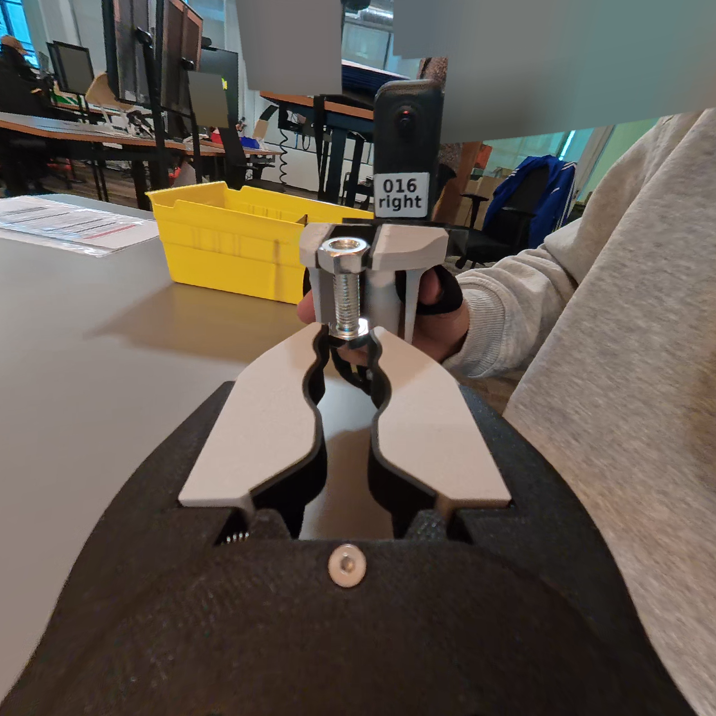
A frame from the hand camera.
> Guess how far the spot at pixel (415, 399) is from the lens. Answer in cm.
8.9 centimetres
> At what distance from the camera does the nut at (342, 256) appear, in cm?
10.7 centimetres
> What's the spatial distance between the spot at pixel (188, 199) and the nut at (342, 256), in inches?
16.1 inches
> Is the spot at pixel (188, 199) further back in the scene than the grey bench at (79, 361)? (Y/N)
Y
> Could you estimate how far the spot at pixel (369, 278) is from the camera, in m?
0.173 metres
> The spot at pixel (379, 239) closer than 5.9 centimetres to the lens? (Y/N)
N
